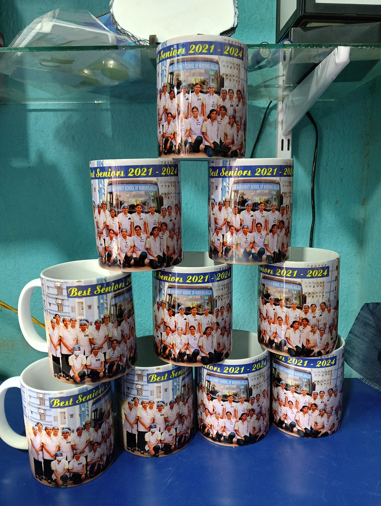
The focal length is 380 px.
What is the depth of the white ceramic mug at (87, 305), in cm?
36.5
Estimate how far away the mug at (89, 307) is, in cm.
36.5
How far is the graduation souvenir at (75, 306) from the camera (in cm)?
36.5
